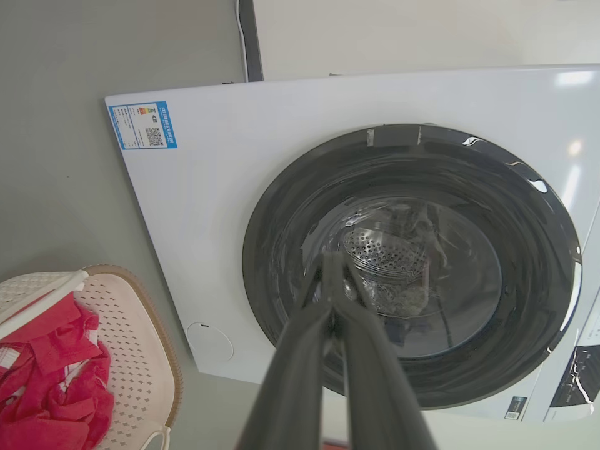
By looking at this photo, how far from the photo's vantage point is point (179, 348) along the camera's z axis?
2.303 ft

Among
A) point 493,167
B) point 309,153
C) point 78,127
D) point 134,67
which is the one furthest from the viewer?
point 134,67

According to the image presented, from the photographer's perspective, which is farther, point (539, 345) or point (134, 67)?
point (134, 67)

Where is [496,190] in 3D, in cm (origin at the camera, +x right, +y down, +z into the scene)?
(23.9, -4.3, 34.8)

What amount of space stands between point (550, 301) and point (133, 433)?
0.622 m

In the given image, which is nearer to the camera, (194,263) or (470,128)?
(470,128)

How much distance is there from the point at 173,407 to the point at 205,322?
0.187 m

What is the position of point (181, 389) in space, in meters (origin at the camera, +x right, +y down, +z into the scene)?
(-0.184, 0.259, 0.488)

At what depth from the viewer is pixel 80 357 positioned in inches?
17.61

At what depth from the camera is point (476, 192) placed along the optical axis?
0.363m

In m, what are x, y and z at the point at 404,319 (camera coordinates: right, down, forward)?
(0.186, 0.168, 0.520)

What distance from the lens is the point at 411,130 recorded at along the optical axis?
0.358 meters

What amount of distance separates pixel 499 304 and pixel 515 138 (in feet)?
0.762

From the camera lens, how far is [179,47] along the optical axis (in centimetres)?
68.3

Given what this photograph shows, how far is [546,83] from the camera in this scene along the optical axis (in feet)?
1.021

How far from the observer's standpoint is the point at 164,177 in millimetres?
527

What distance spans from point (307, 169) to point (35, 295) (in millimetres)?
321

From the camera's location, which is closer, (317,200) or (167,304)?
(317,200)

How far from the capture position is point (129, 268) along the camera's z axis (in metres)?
0.584

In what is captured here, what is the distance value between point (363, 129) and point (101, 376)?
1.735 feet

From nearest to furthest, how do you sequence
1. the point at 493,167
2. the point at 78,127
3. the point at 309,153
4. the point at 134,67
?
the point at 493,167 < the point at 309,153 < the point at 78,127 < the point at 134,67

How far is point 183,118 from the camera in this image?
47.5 cm

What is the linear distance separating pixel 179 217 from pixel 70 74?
10.03 inches
